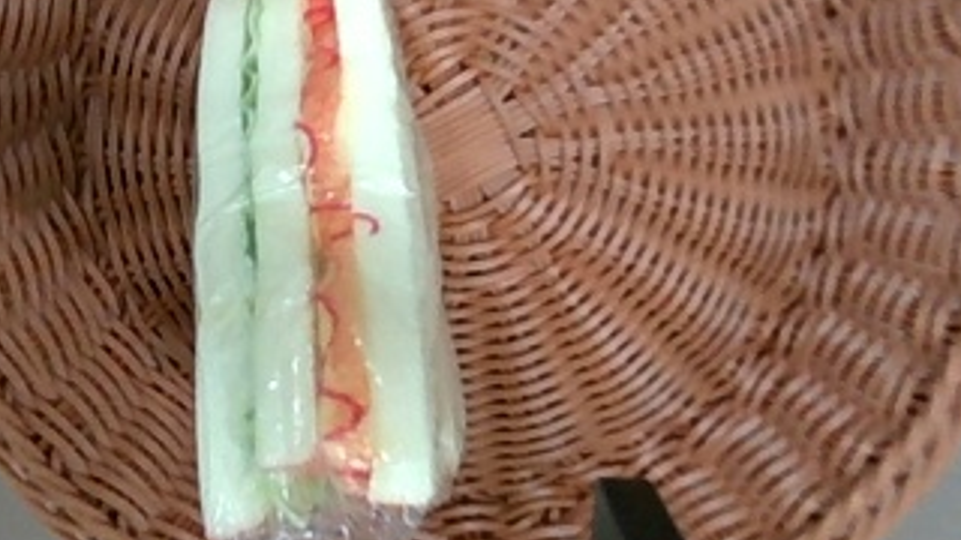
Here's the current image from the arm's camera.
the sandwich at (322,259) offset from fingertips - 0.01 m to the right, 0.01 m up and 0.09 m forward
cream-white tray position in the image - cream-white tray not found
